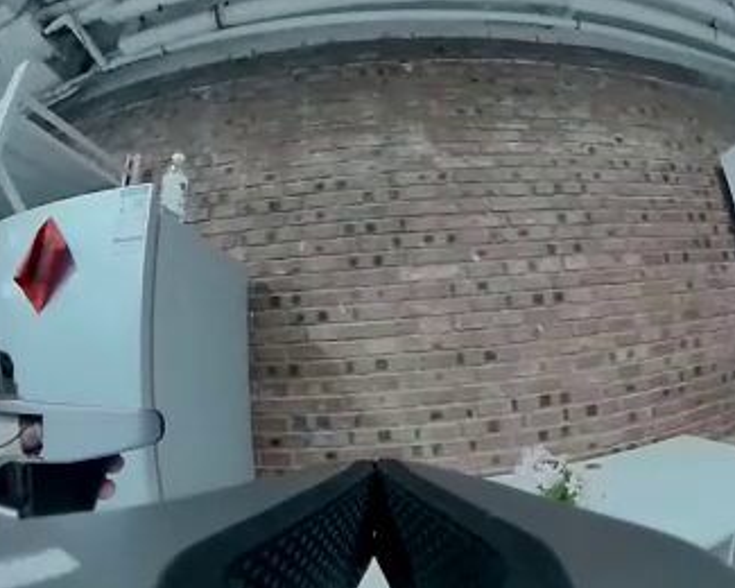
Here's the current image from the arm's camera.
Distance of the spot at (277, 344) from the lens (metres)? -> 1.110 metres
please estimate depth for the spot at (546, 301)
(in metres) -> 1.081 metres
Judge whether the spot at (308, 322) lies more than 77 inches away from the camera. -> no
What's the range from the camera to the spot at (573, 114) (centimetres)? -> 119.5 centimetres
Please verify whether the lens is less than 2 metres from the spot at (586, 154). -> yes
